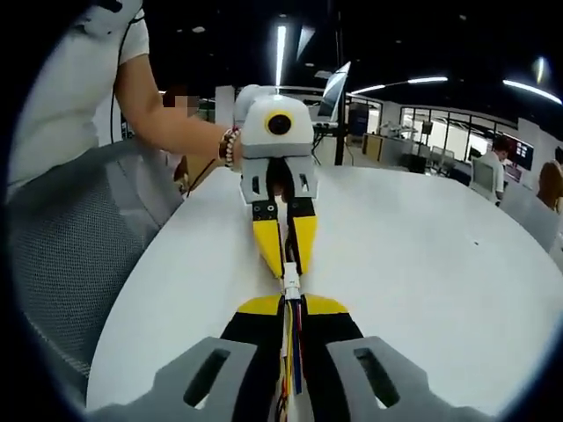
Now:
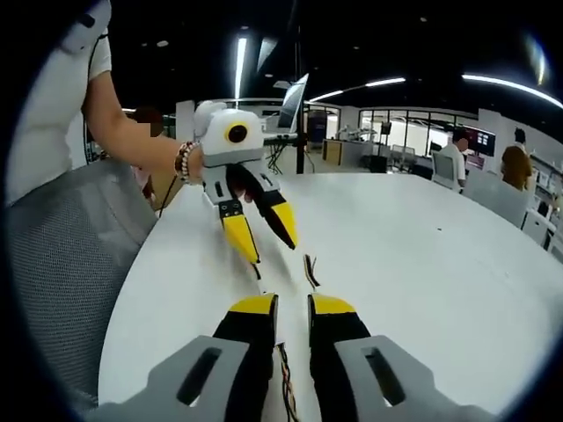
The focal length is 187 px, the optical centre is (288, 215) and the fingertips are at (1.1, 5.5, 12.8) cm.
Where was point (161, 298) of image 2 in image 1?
[172, 286]
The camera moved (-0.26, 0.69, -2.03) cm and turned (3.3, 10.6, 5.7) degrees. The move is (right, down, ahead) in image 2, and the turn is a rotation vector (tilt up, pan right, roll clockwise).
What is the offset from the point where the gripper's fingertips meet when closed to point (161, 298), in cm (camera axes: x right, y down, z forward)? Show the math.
Same point in image 1: (172, 286)
Lens distortion: too large to triangulate
Depth by eye ≈ 16.5 cm
Right of the camera ≈ -14.9 cm
Down from the camera ≈ 9.7 cm
Offset = (right, down, depth) - fingertips = (-14.9, 9.7, 16.5) - (1.1, 5.5, 12.8) = (-16.0, 4.2, 3.7) cm
Would the fingertips close on that exact spot? no
